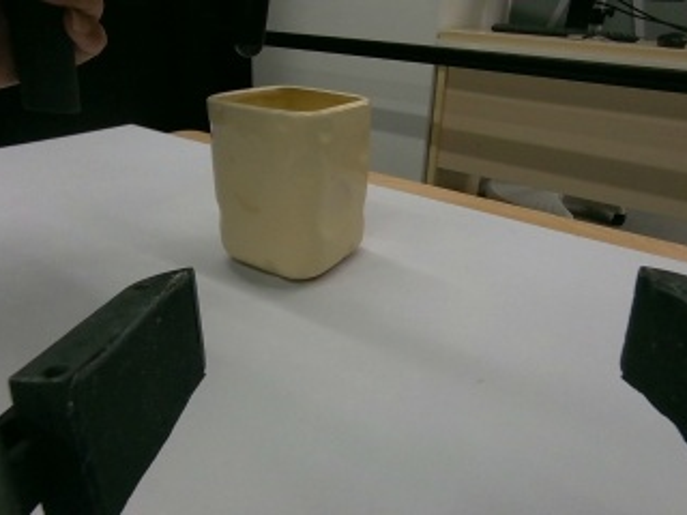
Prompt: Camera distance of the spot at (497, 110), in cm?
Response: 137.9

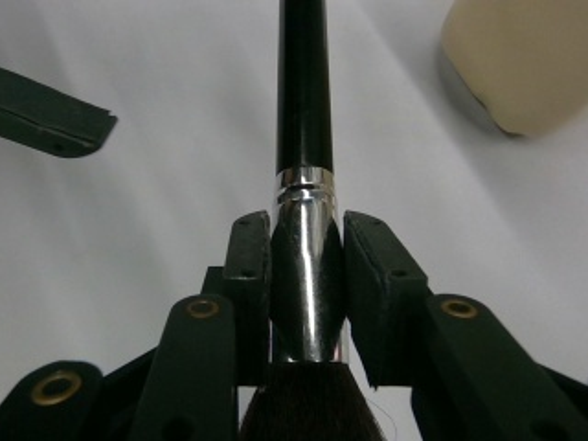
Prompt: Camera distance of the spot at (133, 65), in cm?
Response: 22.2

